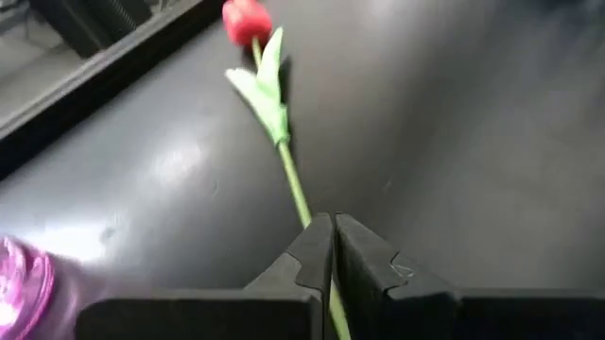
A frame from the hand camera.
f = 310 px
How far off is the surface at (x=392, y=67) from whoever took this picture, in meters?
Somewhere near 0.21 m.

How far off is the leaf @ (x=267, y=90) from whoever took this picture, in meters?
Somewhere near 0.20 m.

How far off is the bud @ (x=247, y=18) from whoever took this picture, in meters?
Somewhere near 0.23 m.

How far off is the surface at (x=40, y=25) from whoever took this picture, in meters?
Somewhere near 2.22 m.

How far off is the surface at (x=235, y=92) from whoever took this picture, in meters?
Somewhere near 0.23 m.

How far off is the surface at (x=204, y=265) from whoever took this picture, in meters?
Somewhere near 0.15 m.

